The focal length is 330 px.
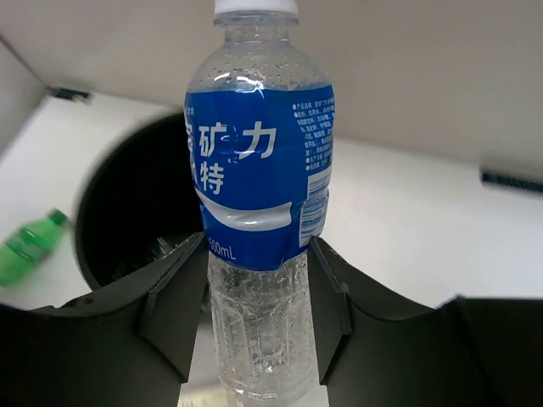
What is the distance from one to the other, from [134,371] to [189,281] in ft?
0.151

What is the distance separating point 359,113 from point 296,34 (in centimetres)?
18.1

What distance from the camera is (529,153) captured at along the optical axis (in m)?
0.537

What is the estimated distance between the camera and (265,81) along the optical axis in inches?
4.30

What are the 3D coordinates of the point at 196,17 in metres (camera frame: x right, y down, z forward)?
(-0.121, -0.307, 0.528)

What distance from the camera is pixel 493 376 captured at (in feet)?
0.105

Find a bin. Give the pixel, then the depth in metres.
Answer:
[128,190], 0.412 metres

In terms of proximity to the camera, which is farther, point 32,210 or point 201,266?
point 32,210

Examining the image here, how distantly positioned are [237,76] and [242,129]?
1.8cm

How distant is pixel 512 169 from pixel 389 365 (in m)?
0.671

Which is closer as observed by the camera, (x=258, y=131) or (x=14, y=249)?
(x=258, y=131)

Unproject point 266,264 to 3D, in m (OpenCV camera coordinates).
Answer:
(-0.002, 0.023, 0.136)

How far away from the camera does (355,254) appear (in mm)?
561

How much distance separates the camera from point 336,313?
3.34 inches

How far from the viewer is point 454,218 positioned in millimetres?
569

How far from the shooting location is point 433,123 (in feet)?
1.809

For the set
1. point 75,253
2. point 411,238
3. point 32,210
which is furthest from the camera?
point 32,210

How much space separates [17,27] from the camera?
0.686 meters
